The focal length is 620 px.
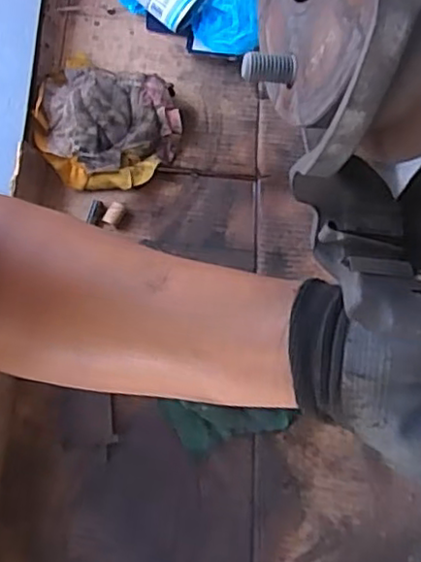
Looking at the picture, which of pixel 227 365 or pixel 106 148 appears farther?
pixel 106 148

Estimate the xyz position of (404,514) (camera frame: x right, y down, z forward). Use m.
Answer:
(0.160, 0.190, 0.646)

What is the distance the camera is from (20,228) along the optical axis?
1.143 feet

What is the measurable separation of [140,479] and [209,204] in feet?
0.865

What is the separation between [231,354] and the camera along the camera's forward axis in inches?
12.76

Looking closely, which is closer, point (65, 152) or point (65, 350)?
point (65, 350)

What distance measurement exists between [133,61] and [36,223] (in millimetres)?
371

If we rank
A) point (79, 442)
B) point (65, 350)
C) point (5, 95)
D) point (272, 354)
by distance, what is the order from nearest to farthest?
point (272, 354) < point (65, 350) < point (79, 442) < point (5, 95)

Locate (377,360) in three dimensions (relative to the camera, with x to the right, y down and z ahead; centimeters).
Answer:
(6.8, 2.9, 29.6)

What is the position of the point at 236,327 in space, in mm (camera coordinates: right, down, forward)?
(10, 19, 325)

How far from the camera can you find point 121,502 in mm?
613

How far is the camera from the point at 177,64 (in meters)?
0.663

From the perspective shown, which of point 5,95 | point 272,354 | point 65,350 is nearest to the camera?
point 272,354

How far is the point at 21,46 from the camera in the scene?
4.831 ft

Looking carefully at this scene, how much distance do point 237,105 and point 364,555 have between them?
0.427m

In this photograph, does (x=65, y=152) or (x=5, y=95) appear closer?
(x=65, y=152)

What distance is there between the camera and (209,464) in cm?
62.6

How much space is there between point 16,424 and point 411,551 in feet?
1.190

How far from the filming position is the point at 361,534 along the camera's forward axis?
2.109 feet

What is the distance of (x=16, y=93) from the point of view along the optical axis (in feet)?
4.781

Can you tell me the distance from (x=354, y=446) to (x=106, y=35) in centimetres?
47.9

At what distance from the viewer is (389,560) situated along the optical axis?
64.5cm

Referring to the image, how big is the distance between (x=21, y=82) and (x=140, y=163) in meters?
0.995
